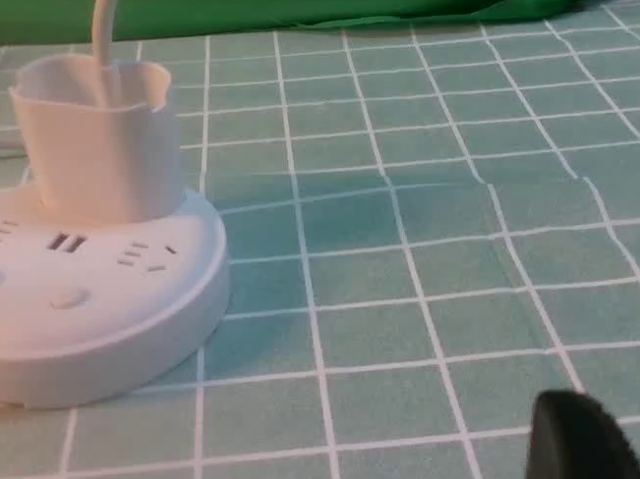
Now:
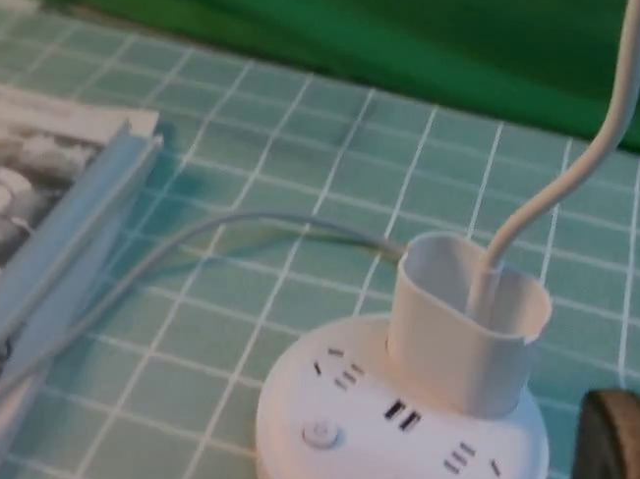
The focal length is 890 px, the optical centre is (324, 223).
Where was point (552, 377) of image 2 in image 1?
[231, 191]
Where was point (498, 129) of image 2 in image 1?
[139, 45]
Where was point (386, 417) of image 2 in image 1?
[50, 249]
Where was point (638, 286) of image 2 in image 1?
[294, 114]
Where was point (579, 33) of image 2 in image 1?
out of view
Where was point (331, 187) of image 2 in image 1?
out of view
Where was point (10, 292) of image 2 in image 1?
out of view
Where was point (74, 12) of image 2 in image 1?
out of view
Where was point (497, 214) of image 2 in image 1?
hidden
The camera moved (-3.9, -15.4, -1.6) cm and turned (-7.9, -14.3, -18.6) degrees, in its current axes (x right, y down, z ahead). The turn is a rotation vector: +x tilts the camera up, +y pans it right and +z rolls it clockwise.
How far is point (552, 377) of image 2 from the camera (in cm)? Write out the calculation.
Same point in image 1: (231, 191)
Lens distortion: small
With the camera's turn undone = (231, 191) rotated by (7.9, 14.3, 18.6) degrees = (487, 75)
Disparity in y = 75 - 377 = -302 px
Pixels from centre = 75 - 223 = -148 px
Depth = (focal length * move down - pixels from centre * move ahead) / disparity = (890 * (-15.4) - (-148) * (-1.6)) / (-302) = (-13706 - 236.8) / (-302) = -13942.8 / (-302) = 46.2 cm
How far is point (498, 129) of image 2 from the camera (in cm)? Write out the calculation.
Same point in image 1: (139, 45)
Lens distortion: small
With the camera's turn undone = (139, 45) rotated by (7.9, 14.3, 18.6) degrees = (446, -98)
Disparity in y = -98 - 129 = -227 px
Pixels from centre = -98 - 223 = -321 px
Depth = (focal length * move down - pixels from centre * move ahead) / disparity = (890 * (-15.4) - (-321) * (-1.6)) / (-227) = (-13706 - 513.6) / (-227) = -14219.6 / (-227) = 62.6 cm
